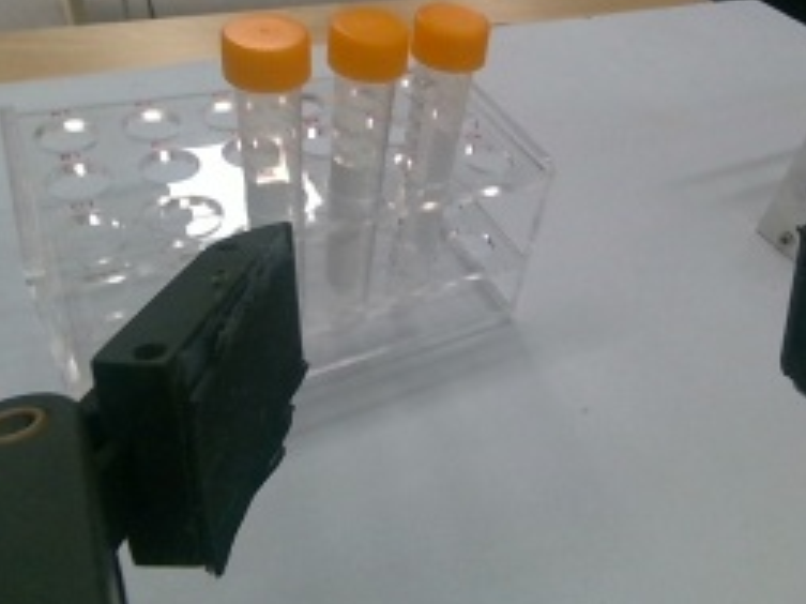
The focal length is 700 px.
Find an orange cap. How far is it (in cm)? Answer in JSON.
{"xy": [264, 40], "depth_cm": 16.3}
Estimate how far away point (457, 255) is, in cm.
25.7
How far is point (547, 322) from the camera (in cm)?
28.0
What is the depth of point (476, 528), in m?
0.209
